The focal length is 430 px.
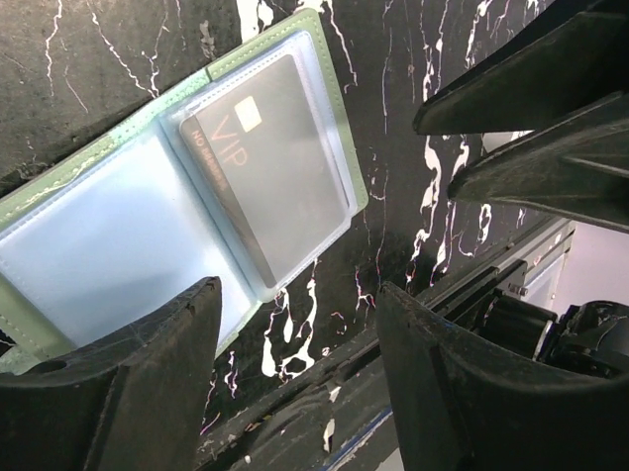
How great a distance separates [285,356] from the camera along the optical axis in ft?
0.766

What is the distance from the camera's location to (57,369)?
72mm

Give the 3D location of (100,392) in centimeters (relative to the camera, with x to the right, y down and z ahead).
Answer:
(-3.1, 2.3, 6.0)

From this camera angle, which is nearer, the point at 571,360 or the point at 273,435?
the point at 273,435

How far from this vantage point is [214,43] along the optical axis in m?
0.154

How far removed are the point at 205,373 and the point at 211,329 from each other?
0.045ft

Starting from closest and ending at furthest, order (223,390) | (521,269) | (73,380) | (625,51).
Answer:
(73,380)
(625,51)
(223,390)
(521,269)

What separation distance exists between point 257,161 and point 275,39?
0.049m

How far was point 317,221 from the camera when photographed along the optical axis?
0.663ft

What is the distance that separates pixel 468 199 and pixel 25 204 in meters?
0.142

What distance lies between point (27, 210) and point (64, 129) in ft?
0.088

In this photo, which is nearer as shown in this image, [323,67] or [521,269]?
[323,67]

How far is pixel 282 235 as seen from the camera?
0.621ft

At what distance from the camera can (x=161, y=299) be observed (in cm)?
15.5

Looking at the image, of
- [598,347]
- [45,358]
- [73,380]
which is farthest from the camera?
[598,347]

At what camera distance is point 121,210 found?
0.135m

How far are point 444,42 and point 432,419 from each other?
9.48 inches

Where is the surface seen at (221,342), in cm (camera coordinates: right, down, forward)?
(-4.0, 4.6, 18.2)

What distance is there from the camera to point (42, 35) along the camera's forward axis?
11.5 centimetres

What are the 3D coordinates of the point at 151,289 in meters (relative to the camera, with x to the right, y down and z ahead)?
(-0.058, 0.019, 0.151)

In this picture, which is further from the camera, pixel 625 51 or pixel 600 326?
pixel 600 326

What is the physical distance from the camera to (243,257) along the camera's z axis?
176mm

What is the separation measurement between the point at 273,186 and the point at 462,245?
0.780ft
